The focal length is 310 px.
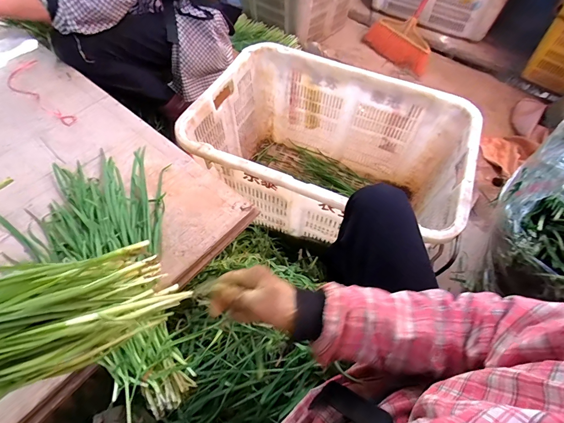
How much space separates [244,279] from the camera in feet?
1.19

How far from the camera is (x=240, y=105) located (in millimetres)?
957

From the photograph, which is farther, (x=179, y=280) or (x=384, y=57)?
(x=384, y=57)

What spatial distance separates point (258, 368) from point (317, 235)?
0.37m

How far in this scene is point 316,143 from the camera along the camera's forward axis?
3.665ft

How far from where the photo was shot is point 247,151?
1.11 m

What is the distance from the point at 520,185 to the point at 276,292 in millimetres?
603

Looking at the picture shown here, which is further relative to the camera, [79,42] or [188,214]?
[79,42]

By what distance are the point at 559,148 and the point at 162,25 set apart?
3.250ft

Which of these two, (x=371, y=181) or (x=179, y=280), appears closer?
(x=179, y=280)

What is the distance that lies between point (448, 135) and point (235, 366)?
0.80 metres

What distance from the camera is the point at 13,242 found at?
1.709ft

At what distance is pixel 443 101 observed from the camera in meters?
0.81

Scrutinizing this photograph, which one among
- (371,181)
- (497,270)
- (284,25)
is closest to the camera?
(497,270)

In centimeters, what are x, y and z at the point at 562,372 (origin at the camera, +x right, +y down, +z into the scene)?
(19.7, 11.3, 22.0)

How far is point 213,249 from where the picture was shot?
0.54m

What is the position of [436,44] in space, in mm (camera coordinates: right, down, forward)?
(719, -779, 1463)

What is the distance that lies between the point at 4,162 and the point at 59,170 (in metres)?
0.12

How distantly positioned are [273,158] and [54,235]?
2.432 ft

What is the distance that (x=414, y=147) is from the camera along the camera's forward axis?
96.9 cm

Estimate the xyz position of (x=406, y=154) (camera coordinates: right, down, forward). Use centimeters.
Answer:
(39.7, -18.1, 99.9)

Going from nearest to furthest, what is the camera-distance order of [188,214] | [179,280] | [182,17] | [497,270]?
[179,280]
[188,214]
[497,270]
[182,17]

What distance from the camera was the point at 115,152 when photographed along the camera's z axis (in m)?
0.63
